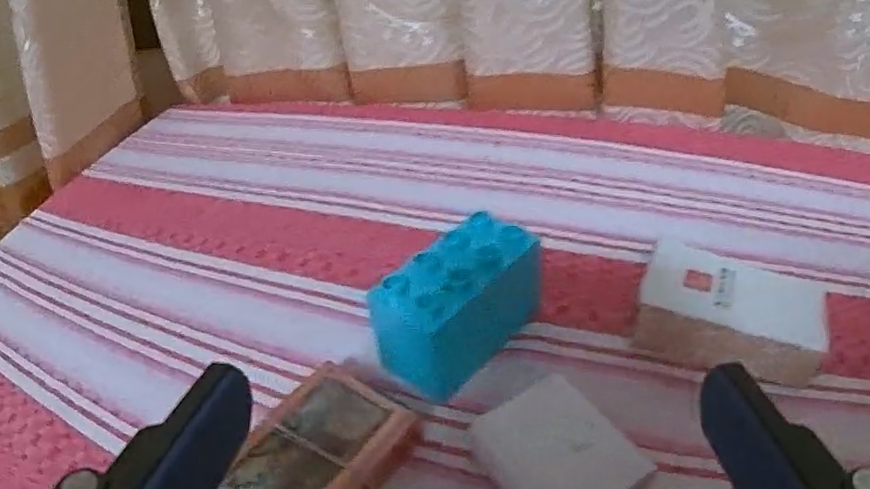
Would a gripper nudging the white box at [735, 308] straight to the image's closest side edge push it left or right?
right
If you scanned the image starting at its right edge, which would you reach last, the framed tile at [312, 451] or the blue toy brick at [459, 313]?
the framed tile
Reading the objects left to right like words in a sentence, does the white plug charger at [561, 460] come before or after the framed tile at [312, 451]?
after
